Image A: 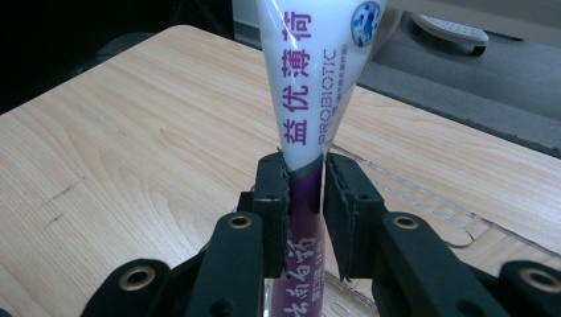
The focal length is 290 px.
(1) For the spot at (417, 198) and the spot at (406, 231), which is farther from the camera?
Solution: the spot at (417, 198)
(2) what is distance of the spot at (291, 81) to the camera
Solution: approx. 8.1 cm
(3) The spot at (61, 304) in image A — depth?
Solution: approx. 19.0 cm
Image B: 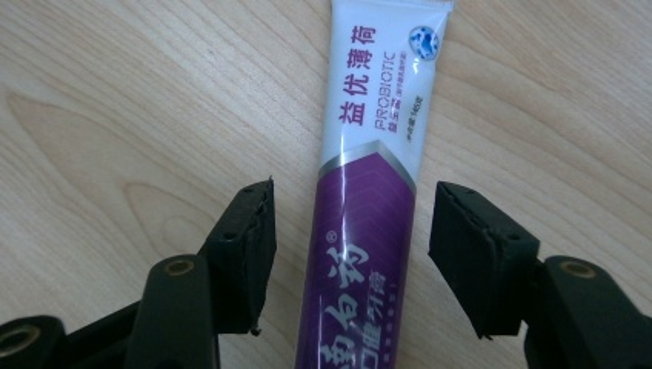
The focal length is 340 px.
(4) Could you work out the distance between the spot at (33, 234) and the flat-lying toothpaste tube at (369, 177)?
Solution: approx. 12.4 cm
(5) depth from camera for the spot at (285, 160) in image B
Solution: approx. 12.6 cm
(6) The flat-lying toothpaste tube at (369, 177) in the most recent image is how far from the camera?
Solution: approx. 10.6 cm
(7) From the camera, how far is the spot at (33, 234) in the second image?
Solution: approx. 12.1 cm
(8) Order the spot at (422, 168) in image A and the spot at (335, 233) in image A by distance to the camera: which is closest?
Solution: the spot at (335, 233) in image A
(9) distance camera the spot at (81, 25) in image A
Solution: approx. 117.7 cm
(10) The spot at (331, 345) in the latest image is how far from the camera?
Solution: approx. 9.8 cm
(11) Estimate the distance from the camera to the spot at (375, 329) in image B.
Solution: approx. 10.1 cm
